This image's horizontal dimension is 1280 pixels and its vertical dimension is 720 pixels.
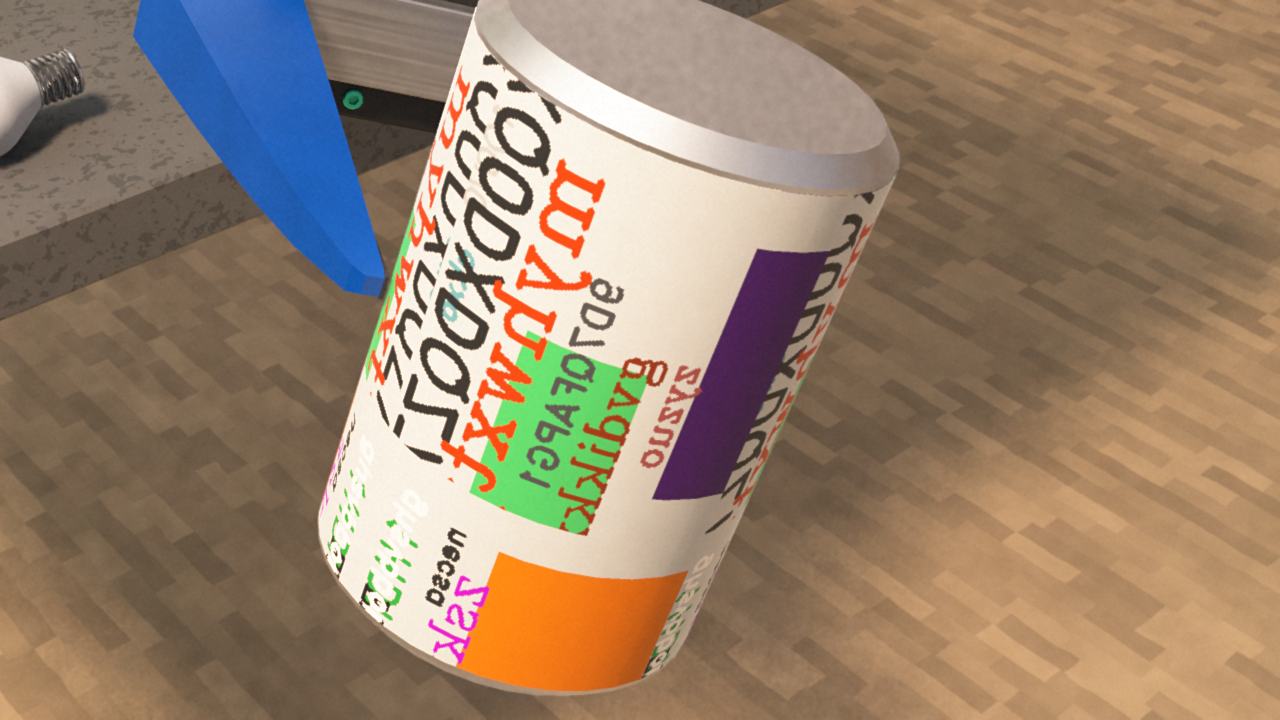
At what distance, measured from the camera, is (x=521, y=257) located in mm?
261

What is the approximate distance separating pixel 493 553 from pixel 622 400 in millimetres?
37

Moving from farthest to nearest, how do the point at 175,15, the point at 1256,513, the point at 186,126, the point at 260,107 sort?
the point at 1256,513
the point at 186,126
the point at 175,15
the point at 260,107

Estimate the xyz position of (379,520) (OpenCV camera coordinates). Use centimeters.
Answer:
(-4.5, 2.7, 29.1)

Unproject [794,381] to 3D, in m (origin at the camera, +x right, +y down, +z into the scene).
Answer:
(0.026, 0.004, 0.286)

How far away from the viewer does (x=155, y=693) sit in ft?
4.83

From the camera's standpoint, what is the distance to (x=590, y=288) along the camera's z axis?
259mm

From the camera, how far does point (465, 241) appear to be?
0.27 meters

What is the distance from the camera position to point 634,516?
28.0cm

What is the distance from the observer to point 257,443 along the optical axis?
5.721 ft

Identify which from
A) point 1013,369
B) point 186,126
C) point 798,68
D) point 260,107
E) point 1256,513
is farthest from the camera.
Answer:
point 1013,369

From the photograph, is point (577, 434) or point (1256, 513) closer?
point (577, 434)

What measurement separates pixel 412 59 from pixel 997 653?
122.4 centimetres

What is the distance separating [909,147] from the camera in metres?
2.23

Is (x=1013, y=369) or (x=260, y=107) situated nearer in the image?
(x=260, y=107)

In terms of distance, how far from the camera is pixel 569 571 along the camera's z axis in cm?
28.3

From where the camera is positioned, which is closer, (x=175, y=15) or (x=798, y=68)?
(x=798, y=68)

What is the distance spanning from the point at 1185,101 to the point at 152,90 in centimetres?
195.9

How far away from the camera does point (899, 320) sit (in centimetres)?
192.2

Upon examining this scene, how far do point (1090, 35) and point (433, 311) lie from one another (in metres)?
2.38

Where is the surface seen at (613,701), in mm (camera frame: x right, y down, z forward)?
(-23, 295, 1469)

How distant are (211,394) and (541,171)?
1616 millimetres

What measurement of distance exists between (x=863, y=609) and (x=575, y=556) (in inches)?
51.58
